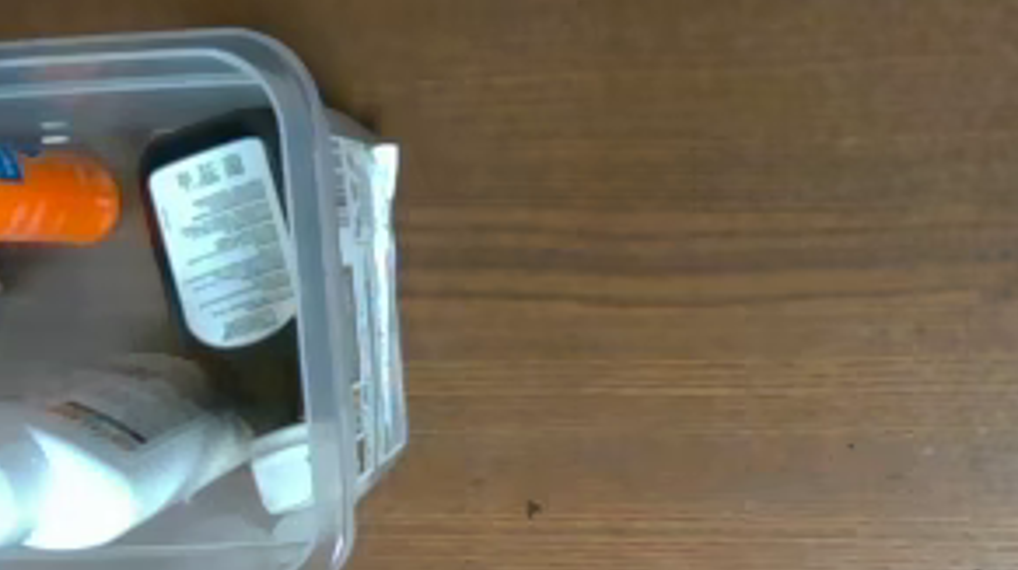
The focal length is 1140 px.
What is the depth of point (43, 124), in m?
0.328
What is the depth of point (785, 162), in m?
0.334
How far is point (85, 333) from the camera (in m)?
0.372
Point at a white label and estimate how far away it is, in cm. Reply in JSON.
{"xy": [215, 197], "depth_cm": 31.5}
